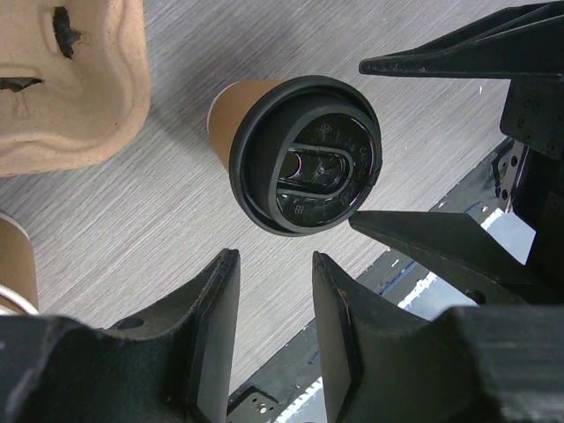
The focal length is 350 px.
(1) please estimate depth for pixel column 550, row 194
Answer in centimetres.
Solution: 15.1 centimetres.
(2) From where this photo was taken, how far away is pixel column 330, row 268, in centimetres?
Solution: 11.7 centimetres.
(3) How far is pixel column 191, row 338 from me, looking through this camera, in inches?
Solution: 2.7 inches.
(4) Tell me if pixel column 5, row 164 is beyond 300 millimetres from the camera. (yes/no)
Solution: No.
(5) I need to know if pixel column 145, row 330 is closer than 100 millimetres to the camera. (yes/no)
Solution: Yes.
